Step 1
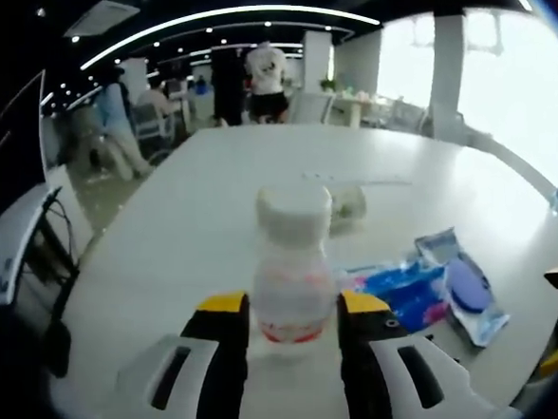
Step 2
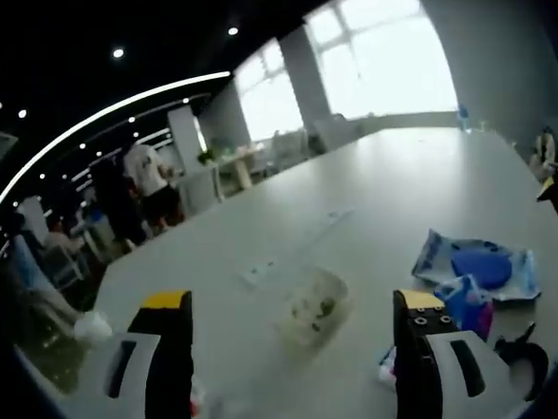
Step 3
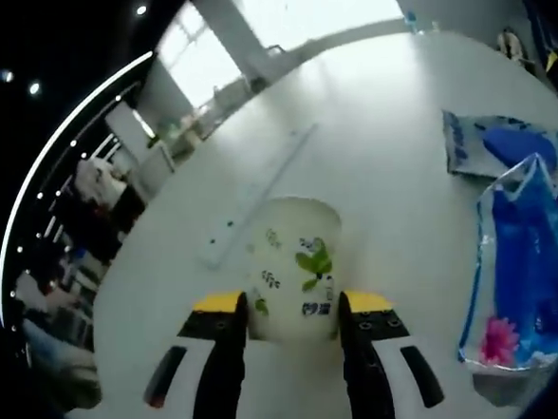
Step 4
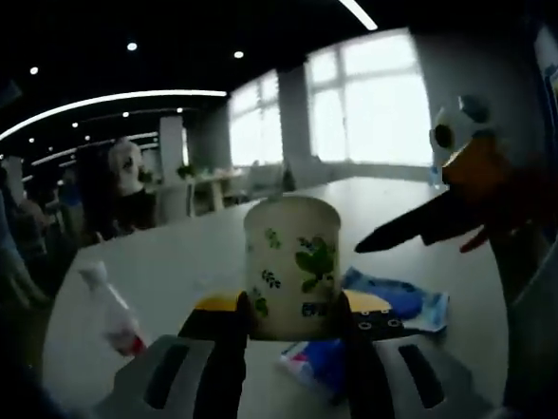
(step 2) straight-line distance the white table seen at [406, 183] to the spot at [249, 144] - 335.0 cm
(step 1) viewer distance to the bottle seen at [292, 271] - 9.0 cm
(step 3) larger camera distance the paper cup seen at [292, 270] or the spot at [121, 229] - the spot at [121, 229]
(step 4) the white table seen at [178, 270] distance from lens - 45.5 cm
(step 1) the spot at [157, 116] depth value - 203.9 cm
